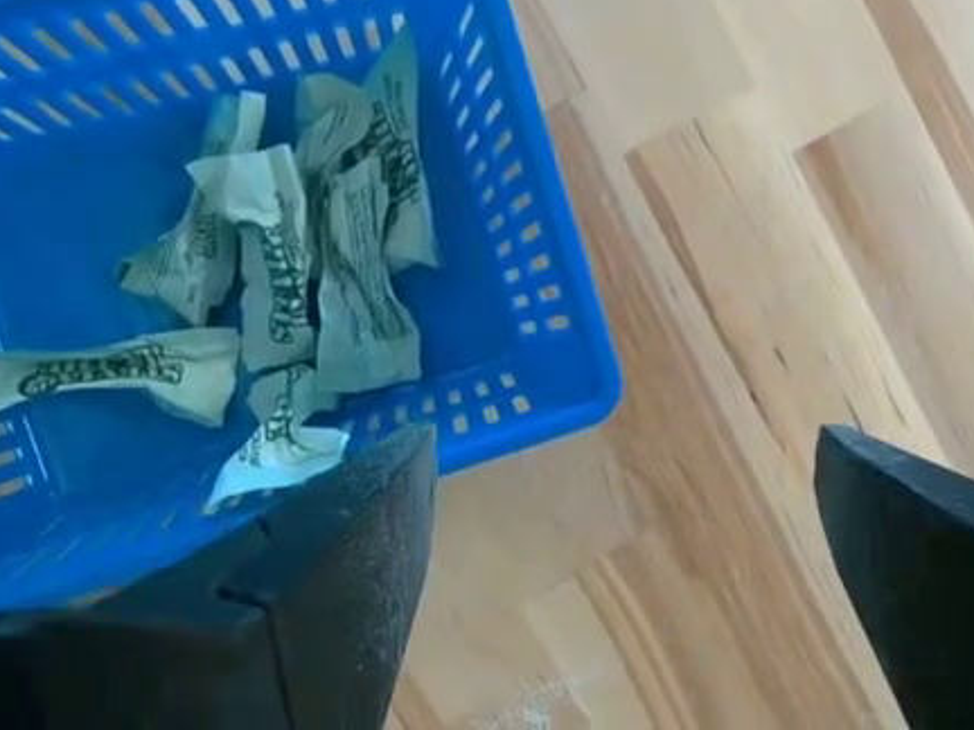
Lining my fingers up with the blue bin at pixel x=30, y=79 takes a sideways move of 12.6 centimetres to the left.
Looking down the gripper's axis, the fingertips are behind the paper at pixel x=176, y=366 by 6.7 centimetres.
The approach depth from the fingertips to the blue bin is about 6.9 centimetres.
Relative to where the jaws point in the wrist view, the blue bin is 5.1 centimetres up.
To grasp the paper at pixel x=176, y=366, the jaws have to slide left.
